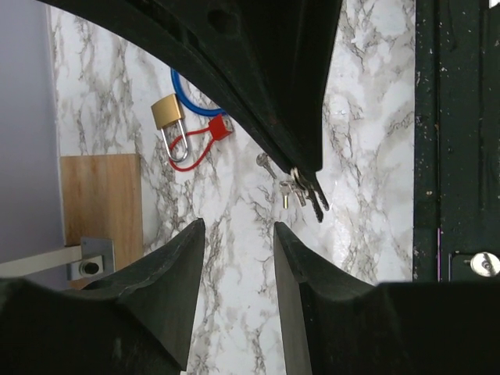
(1) how long is the brass padlock at (167, 109)
In mm, please. No need to be exact. Reply in plain English.
Solution: Roughly 111 millimeters.
(2) What is the true 3D distance from the key at (285, 187) to the brass padlock at (167, 109)? In mm, please. No need to be exact. Reply in plain English.
Solution: approx 246 millimeters
